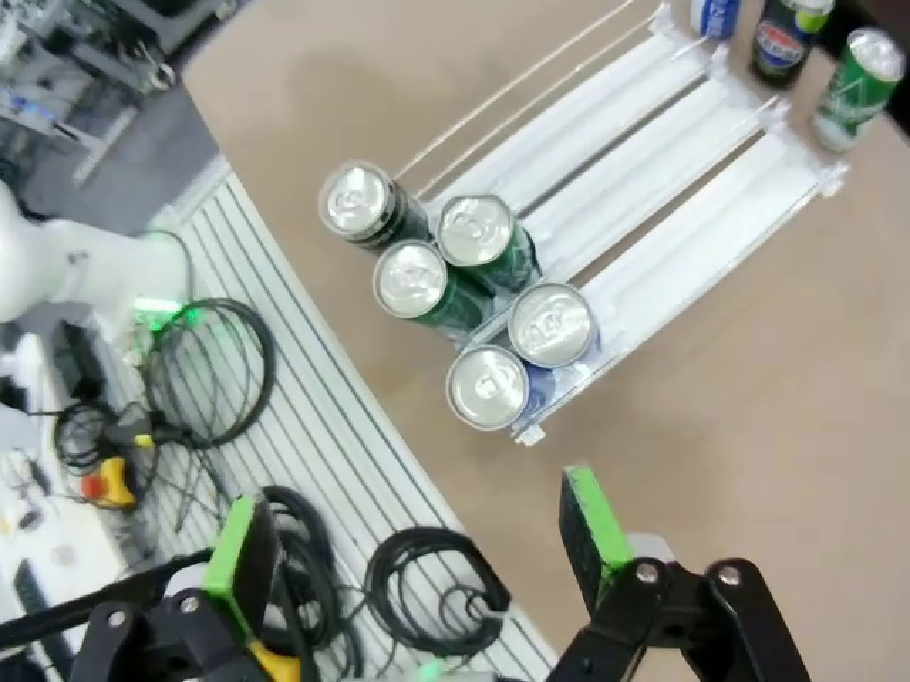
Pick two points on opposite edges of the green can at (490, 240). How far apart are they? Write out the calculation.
Actual size ≈ 4.6 cm
Opposite edges: (457, 266), (516, 222)
Apparent size = √((516 - 457)² + (266 - 222)²) = 74 px
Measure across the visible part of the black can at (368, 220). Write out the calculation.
Actual size ≈ 5.0 cm
Opposite edges: (351, 241), (398, 185)
Apparent size = √((398 - 351)² + (241 - 185)²) = 73 px
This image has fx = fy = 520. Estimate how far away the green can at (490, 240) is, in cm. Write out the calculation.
Distance = focal length × actual size / apparent size = 520 × 4.6 / 74 = 32.3 cm
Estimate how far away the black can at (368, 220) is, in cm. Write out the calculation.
Distance = focal length × actual size / apparent size = 520 × 5.0 / 73 = 35.6 cm
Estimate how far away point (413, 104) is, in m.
0.498
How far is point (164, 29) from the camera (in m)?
1.695
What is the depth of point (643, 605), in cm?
8.4
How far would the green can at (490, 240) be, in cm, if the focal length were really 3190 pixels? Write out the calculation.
Distance = focal length × actual size / apparent size = 3190 × 4.6 / 74 = 198.3 cm
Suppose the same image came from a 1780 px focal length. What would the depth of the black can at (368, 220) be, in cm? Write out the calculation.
Distance = focal length × actual size / apparent size = 1780 × 5.0 / 73 = 121.9 cm
